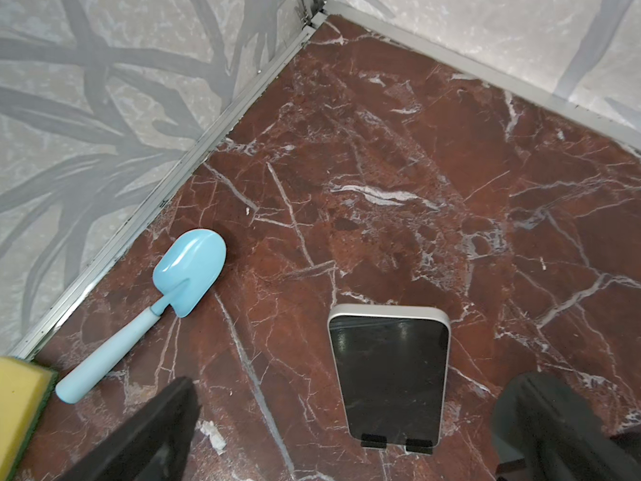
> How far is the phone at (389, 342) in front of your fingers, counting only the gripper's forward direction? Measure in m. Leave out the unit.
0.078
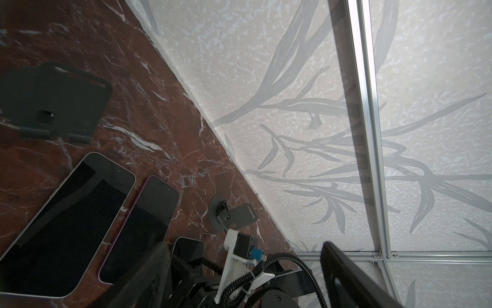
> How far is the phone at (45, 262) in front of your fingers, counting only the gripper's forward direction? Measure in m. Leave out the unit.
0.055
